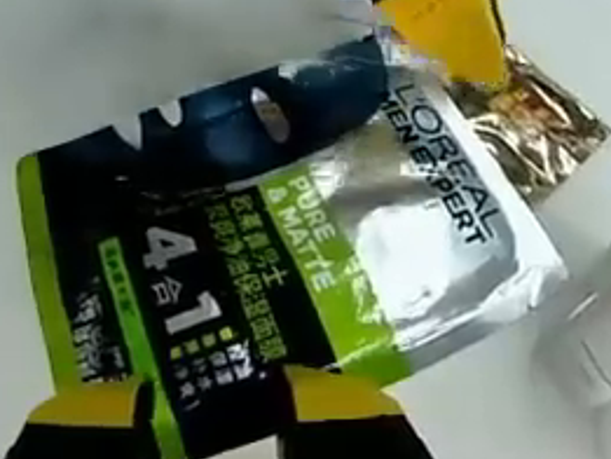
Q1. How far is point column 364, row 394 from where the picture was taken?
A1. About 3.7 inches

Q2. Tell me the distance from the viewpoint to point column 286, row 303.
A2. About 5.5 inches

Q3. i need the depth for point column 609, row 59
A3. About 8.0 inches

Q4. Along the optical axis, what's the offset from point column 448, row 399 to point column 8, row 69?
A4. About 2.3 inches

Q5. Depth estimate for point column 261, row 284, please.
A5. About 5.6 inches

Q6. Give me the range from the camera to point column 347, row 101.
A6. About 6.9 inches

